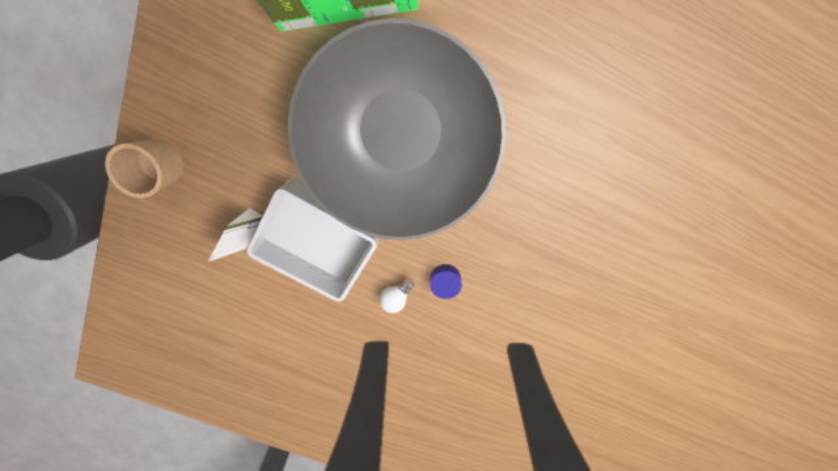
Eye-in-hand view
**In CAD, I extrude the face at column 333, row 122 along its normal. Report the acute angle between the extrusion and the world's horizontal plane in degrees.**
48°

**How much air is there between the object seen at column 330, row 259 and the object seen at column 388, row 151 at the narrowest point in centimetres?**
1 cm

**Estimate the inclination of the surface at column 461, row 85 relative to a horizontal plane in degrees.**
48°

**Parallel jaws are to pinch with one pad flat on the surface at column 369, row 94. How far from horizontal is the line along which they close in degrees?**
81°

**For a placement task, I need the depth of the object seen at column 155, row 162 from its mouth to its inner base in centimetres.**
3 cm

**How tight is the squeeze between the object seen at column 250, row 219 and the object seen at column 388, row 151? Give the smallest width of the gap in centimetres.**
8 cm

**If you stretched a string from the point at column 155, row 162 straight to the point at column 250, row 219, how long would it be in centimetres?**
9 cm

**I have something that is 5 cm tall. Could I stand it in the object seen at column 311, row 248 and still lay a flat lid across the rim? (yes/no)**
no

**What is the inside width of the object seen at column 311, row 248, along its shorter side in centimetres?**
7 cm

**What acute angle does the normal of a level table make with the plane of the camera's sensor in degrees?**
67°

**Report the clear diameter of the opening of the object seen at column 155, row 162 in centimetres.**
4 cm

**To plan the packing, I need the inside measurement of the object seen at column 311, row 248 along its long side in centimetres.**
9 cm

